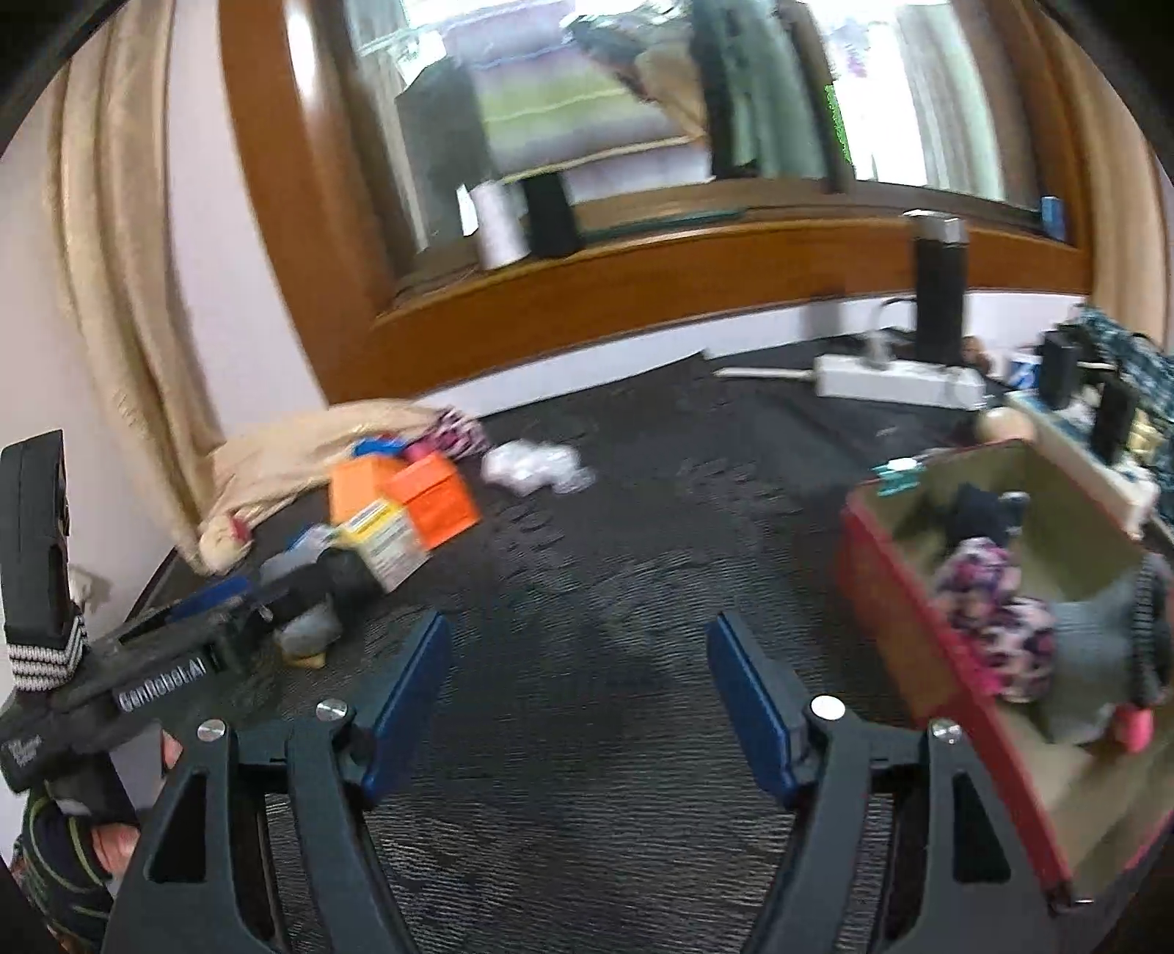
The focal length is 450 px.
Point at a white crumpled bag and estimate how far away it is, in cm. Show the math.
Position in the image: (533, 467)
Edges: (537, 442), (537, 490)
Size in the image = 490 − 442 = 48 px
Actual size ≈ 4.0 cm
Depth = focal length × actual size ÷ size in the image = 450 × 4.0 ÷ 48 = 37.5 cm
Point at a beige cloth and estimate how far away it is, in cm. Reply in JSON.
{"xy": [309, 448], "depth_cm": 49.6}
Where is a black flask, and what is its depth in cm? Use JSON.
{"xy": [936, 294], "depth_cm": 31.7}
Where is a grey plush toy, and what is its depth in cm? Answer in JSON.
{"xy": [312, 632], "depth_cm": 26.6}
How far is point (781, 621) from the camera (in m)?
0.221
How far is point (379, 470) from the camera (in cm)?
36.3
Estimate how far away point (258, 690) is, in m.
0.261
